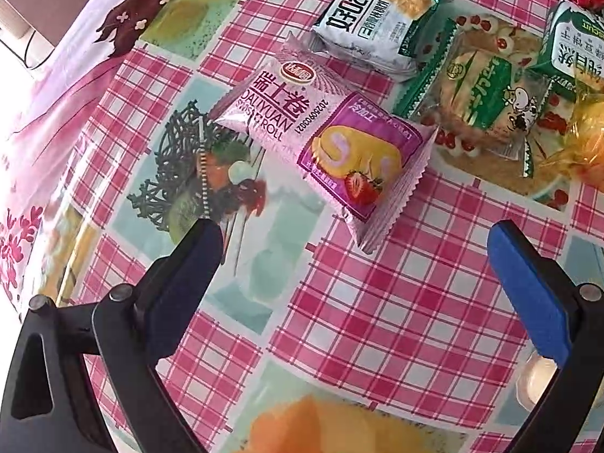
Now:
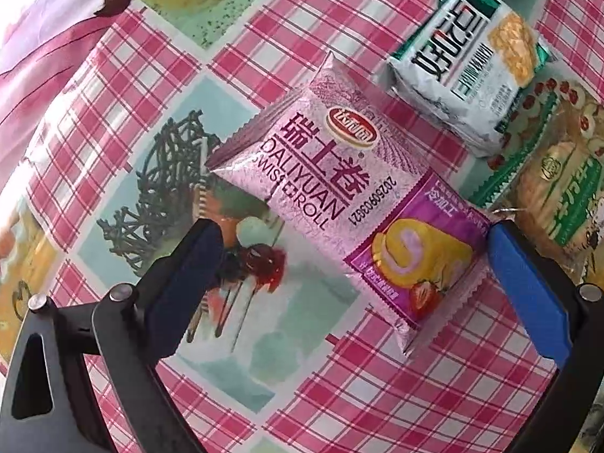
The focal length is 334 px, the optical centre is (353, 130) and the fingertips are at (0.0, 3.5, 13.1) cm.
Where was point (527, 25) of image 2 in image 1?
out of view
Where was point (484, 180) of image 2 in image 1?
[404, 94]
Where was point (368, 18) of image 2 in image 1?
[304, 11]
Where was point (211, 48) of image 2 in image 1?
[198, 58]
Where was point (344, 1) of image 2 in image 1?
[286, 5]
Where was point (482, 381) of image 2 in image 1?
[458, 276]
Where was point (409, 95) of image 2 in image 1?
[334, 50]
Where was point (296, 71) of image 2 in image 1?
[258, 58]
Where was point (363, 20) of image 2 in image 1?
[301, 14]
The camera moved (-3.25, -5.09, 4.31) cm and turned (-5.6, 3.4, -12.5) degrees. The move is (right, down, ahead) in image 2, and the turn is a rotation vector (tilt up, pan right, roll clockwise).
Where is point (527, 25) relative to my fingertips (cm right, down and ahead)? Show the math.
Same point in image 1: out of view, so can't triangulate
Estimated depth: about 13.6 cm
Right of the camera: about 8.2 cm
Down from the camera: about -4.9 cm
From the fingertips = (right, down, depth) - fingertips = (8.2, -4.9, 13.6) - (0.0, 3.5, 13.1) = (8.2, -8.4, 0.5) cm
Between the fingers? no
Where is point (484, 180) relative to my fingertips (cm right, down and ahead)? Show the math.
Same point in image 1: (404, 94)
Lens distortion: small
With the camera's turn undone = (404, 94) rotated by (5.6, -3.4, 12.5) degrees = (395, 71)
Disparity in y = 71 - 180 = -109 px
Pixels from centre = 71 - 130 = -59 px
Depth = (focal length * move down - pixels from centre * move ahead) / disparity = (334 * (-5.09) - (-59) * 4.31) / (-109) = (-1700.06 - (-254.29)) / (-109) = -1445.77 / (-109) = 13.3 cm
Right of the camera: about 5.6 cm
Down from the camera: about 2.1 cm
From the fingertips = (right, down, depth) - fingertips = (5.6, 2.1, 13.3) - (0.0, 3.5, 13.1) = (5.6, -1.4, 0.2) cm
Between the fingers? no
